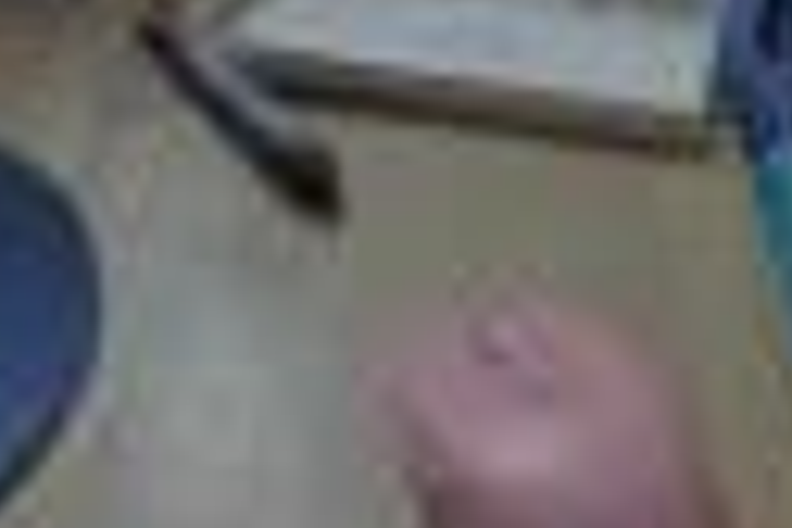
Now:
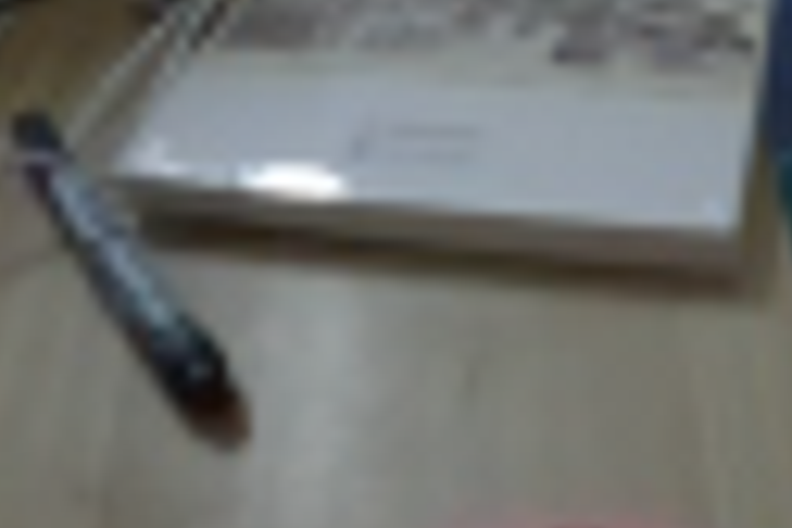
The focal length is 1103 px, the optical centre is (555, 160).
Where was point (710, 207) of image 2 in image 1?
[683, 97]
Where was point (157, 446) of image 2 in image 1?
[272, 225]
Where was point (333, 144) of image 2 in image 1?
[411, 37]
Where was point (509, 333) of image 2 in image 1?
[536, 170]
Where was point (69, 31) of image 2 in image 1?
out of view
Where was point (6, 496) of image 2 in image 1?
[147, 252]
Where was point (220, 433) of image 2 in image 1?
[323, 218]
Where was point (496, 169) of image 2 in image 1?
[532, 65]
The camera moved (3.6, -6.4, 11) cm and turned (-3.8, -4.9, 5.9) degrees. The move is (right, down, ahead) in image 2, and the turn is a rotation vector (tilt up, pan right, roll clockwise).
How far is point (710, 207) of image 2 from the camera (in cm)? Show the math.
Same point in image 1: (683, 97)
Lens distortion: small
Without the rotation = (683, 97) rotated by (3.8, 4.9, -5.9) degrees = (770, 4)
Shift in y = 4 - 207 = -203 px
Pixels from centre = 4 - 160 = -156 px
Depth = (focal length * move down - pixels from centre * move ahead) / shift = (1103 * (-6.4) - (-156) * 11) / (-203) = (-7059.2 - (-1716)) / (-203) = -5343.2 / (-203) = 26.3 cm
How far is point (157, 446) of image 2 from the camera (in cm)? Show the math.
Same point in image 1: (272, 225)
Lens distortion: too large to triangulate
Depth ~ 24.6 cm
